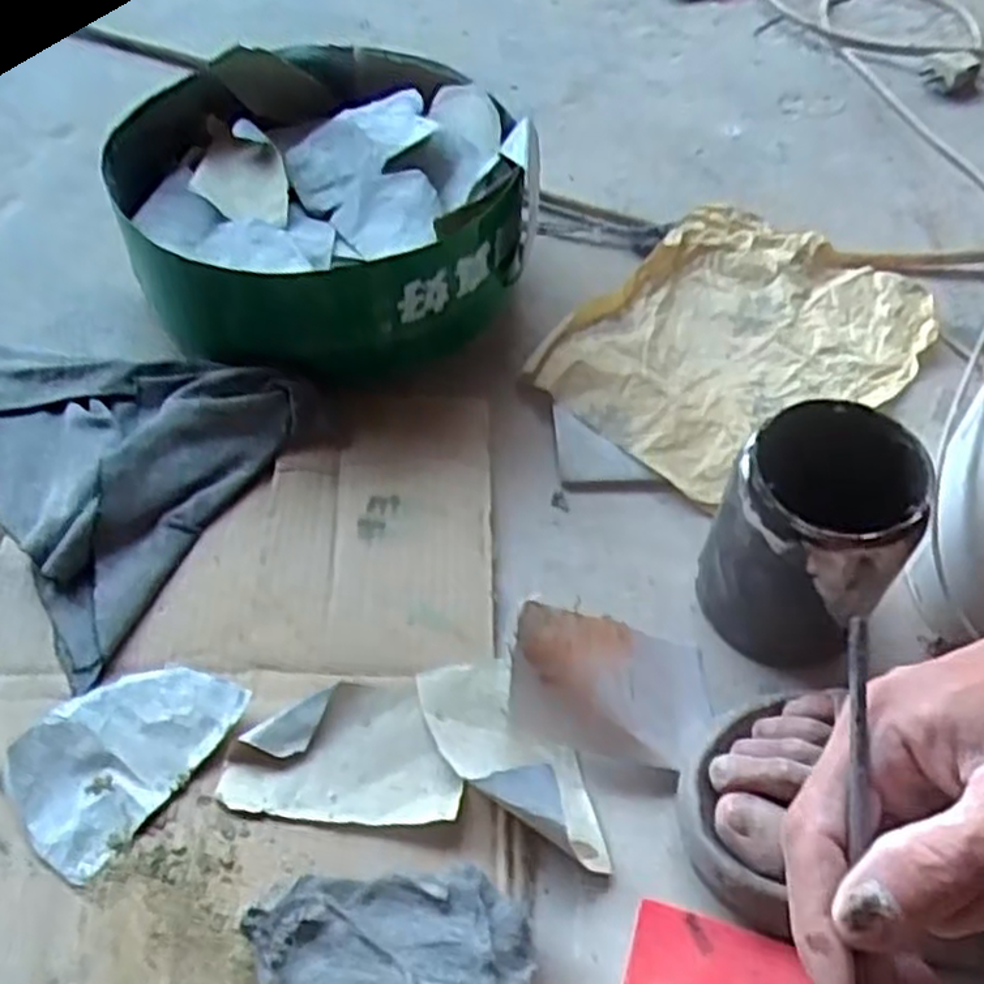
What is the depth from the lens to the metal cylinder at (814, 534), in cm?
44.8
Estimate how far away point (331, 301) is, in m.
0.580
